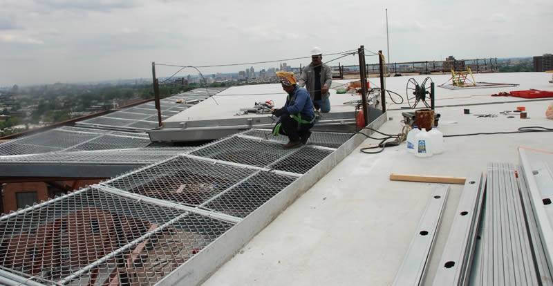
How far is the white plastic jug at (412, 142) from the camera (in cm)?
570.7
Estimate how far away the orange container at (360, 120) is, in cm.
770.3
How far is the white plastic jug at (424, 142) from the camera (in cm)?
548.4
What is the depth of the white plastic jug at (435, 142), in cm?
564.5
